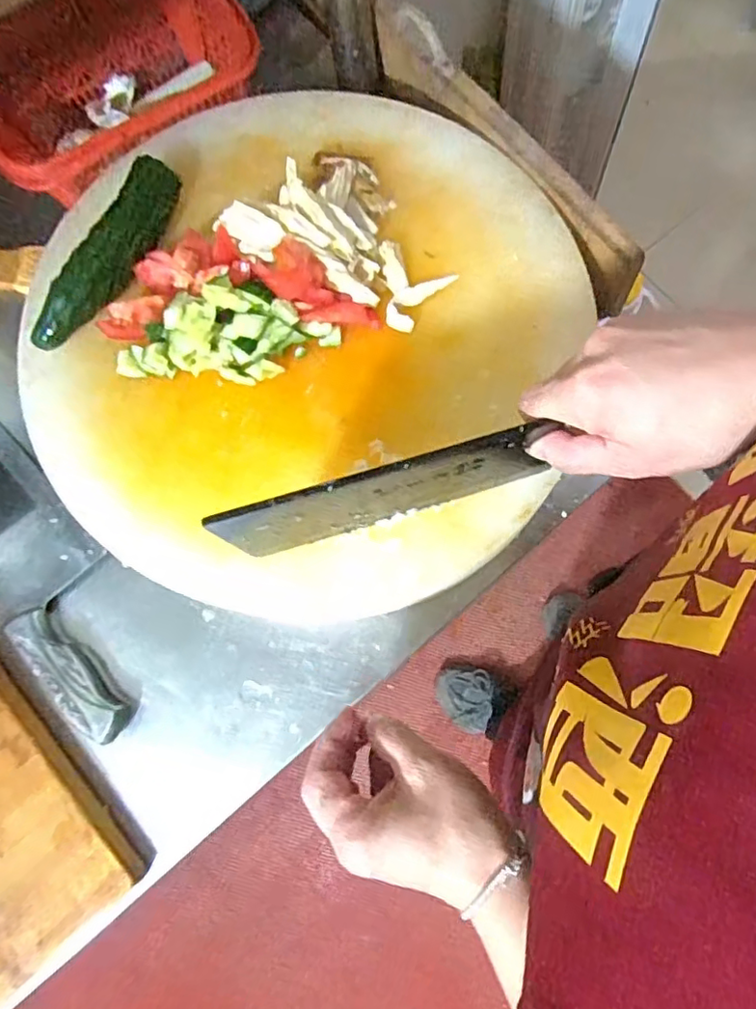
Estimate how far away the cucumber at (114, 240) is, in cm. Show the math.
Edge pixels: (168, 166), (41, 350)
Physical span ≈ 15.6 cm
Span in the image = √((168 − 41)² + (350 − 166)²) = 224 px
Focal length ≈ 590 px
Depth = focal length × physical span ÷ span in the image = 590 × 15.6 ÷ 224 = 41.1 cm
